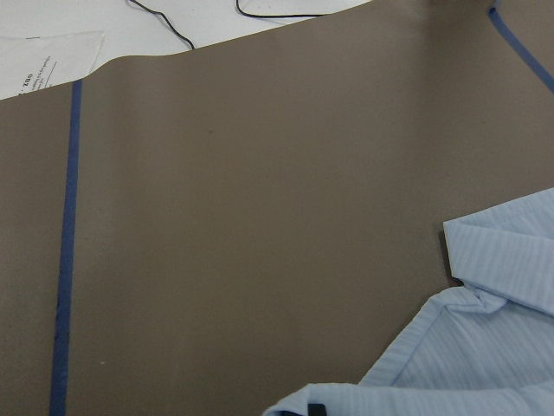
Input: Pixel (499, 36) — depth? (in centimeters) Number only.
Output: 36
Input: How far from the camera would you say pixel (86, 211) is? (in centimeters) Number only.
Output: 31
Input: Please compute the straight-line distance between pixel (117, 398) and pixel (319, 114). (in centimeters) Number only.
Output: 25
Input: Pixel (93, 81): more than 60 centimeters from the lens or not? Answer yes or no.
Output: no
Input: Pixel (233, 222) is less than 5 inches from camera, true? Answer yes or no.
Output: no
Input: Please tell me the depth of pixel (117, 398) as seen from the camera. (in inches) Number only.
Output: 9
